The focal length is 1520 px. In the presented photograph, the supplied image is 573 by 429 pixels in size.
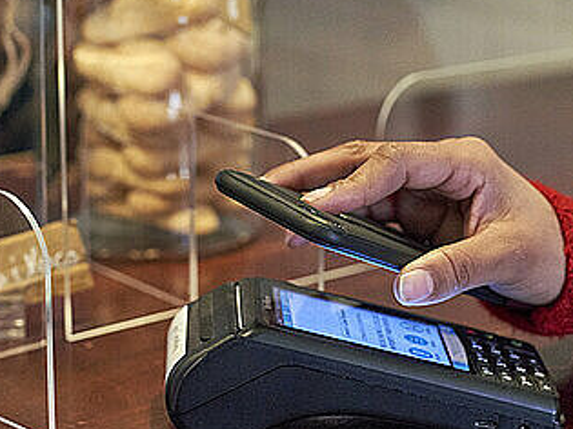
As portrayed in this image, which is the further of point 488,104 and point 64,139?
point 488,104

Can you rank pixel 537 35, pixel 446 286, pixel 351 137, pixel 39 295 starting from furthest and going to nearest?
pixel 537 35
pixel 351 137
pixel 39 295
pixel 446 286

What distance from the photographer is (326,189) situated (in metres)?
0.70

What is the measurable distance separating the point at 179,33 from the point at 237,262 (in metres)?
0.15

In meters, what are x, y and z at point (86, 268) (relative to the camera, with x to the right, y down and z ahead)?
(-0.12, 0.03, 0.91)

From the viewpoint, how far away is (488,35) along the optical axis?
1.47 metres

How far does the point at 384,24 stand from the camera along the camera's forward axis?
1392 mm

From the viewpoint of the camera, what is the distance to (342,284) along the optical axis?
95cm

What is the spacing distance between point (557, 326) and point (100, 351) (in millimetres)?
259

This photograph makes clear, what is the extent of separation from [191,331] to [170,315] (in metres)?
0.20

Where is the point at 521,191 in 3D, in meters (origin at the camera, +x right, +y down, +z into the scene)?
(0.12, -0.01, 0.75)

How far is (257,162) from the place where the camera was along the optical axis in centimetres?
94

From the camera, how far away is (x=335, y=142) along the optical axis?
1173 mm

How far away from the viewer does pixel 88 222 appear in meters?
1.00

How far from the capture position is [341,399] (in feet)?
2.31

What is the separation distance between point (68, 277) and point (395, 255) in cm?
26

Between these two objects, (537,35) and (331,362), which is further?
(537,35)

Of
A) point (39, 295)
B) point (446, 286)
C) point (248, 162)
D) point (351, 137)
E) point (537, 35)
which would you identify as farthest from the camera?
point (537, 35)

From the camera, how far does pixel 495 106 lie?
1389mm

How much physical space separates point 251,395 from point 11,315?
194mm

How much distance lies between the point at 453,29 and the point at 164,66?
1.73 feet

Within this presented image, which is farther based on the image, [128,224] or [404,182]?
[128,224]

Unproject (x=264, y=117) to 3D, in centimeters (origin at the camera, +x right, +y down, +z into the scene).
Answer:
(-2, -7, 107)
